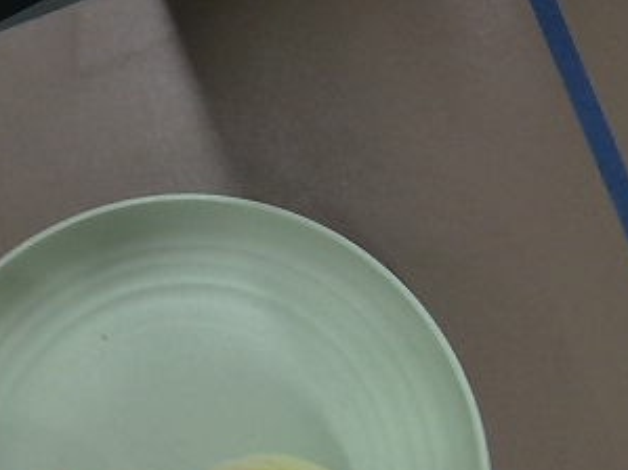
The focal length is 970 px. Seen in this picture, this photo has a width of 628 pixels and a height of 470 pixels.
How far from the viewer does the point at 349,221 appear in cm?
40.7

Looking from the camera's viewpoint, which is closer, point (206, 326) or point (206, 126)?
point (206, 326)

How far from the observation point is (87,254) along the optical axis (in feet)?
1.260

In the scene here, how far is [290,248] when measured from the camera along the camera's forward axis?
1.263 feet

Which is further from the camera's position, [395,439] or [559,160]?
[559,160]

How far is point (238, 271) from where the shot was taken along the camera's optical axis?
0.392 m

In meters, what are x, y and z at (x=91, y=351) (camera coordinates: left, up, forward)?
(0.091, -0.048, 0.388)

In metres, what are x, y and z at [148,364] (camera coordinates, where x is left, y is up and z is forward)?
(0.067, -0.053, 0.389)

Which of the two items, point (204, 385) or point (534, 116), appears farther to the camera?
point (534, 116)

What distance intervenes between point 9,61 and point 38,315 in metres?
0.123

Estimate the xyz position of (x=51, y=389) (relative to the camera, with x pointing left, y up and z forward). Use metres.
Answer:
(0.107, -0.063, 0.385)

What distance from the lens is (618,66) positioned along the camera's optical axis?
420 millimetres

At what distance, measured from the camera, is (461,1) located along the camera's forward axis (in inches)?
16.89

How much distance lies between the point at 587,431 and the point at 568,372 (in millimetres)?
23

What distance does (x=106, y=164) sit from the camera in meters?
0.415

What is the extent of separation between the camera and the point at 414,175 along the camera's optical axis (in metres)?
0.411

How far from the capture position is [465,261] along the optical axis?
1.318 feet

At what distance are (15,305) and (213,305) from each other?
3.16 inches

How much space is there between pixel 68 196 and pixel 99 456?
11.3 centimetres

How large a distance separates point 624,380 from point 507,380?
4.3 cm

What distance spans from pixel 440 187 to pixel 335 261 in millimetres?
60
